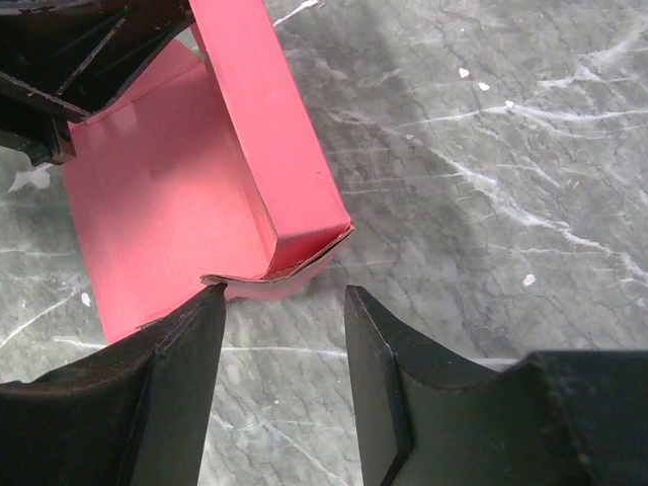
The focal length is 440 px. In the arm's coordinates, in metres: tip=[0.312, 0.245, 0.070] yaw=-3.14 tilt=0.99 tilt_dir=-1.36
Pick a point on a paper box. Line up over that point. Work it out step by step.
Paper box: at (199, 184)
Spot straight below the gripper: (328, 291)
Gap right in the picture ≈ -0.068 m
Gap up in the picture ≈ 0.054 m
Picture right, in the arm's axes = (cos(yaw), sin(yaw)) = (cos(-3.14), sin(-3.14)) = (-1.000, -0.002)
Picture up, in the arm's axes = (-sin(yaw), cos(yaw)) = (0.002, -1.000)
Move = gap right · picture right + gap up · picture up = -0.068 · (-1.000, -0.002) + 0.054 · (0.002, -1.000) = (0.068, -0.054) m
Goal = tip + move = (0.312, 0.245) + (0.068, -0.054) = (0.380, 0.191) m
Length of the move = √(0.068² + (-0.054)²) = 0.087 m
Lined up already (within 0.02 m)? 0.087 ≥ 0.02, so no
